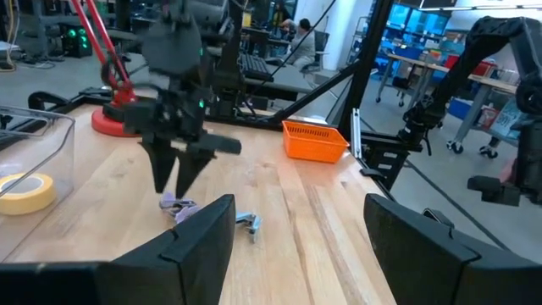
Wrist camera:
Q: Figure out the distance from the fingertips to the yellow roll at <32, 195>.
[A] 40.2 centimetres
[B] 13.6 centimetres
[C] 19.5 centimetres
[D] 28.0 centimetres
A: A
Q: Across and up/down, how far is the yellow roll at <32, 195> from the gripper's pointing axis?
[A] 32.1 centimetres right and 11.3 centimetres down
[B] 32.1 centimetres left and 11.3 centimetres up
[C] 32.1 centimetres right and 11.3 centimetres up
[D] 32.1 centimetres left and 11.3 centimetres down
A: D
